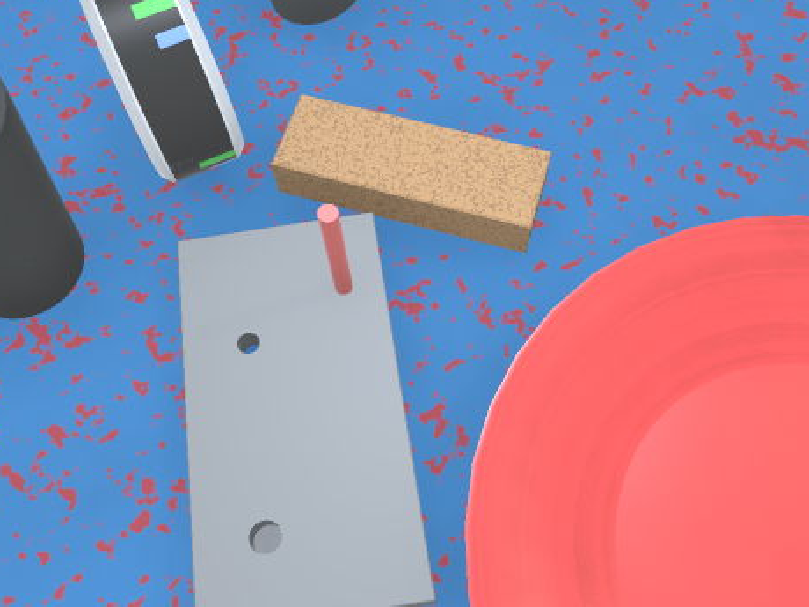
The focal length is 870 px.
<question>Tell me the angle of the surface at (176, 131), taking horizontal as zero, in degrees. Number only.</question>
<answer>74</answer>
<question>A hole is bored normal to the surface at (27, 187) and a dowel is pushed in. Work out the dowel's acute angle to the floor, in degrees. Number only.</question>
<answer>6</answer>
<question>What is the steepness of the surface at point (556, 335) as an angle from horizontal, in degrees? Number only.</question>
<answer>25</answer>
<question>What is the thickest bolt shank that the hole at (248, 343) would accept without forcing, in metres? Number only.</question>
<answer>0.008</answer>
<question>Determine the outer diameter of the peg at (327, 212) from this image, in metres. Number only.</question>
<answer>0.007</answer>
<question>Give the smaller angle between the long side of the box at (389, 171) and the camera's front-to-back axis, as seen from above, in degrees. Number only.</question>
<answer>69</answer>
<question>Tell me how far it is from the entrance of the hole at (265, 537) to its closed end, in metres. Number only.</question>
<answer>0.009</answer>
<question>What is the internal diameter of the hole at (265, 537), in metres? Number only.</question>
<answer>0.011</answer>
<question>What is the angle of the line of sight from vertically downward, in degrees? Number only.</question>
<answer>24</answer>
